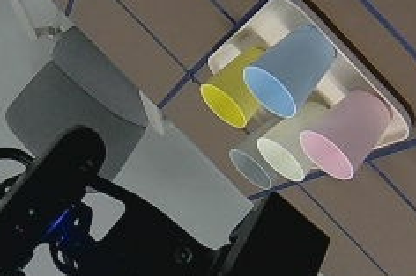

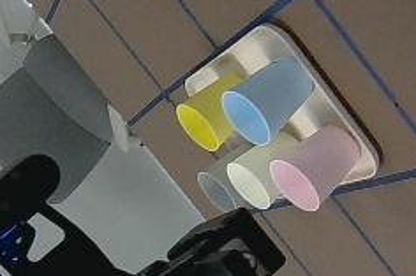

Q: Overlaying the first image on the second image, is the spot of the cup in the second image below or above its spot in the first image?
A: below
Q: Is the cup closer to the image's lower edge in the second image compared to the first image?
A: yes
